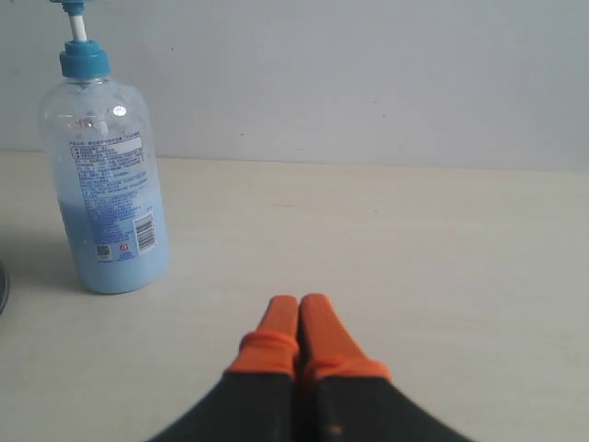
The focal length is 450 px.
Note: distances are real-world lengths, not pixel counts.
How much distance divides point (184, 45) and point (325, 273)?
0.383m

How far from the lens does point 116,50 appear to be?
0.640 metres

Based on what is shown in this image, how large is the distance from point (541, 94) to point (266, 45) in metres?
0.381

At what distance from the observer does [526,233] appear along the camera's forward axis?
52.9 centimetres

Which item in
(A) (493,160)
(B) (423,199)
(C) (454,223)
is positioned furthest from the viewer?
(A) (493,160)

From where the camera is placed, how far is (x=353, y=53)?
61.9 centimetres

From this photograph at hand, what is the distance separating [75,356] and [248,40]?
0.444 metres

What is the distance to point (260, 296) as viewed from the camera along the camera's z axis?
16.77 inches

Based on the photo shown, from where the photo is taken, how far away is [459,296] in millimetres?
429

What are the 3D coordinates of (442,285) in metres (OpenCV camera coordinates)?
(0.145, 0.080, 0.443)

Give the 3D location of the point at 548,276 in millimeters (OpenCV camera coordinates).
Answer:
(255, 72, 457)

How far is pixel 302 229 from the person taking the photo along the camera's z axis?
530mm

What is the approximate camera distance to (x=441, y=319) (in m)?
0.401

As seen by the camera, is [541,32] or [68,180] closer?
[68,180]

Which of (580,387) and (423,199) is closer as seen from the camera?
(580,387)

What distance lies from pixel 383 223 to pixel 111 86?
0.331 m

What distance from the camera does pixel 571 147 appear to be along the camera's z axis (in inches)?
25.92

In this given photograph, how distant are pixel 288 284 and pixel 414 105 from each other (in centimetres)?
34.7

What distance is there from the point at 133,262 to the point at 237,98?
1.076ft

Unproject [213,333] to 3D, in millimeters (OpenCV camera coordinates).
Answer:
(-67, 109, 384)

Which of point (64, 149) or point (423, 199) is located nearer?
point (64, 149)

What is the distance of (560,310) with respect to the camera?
1.353 ft

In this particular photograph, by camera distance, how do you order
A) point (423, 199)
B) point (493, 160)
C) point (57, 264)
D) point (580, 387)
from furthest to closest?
point (493, 160), point (423, 199), point (57, 264), point (580, 387)
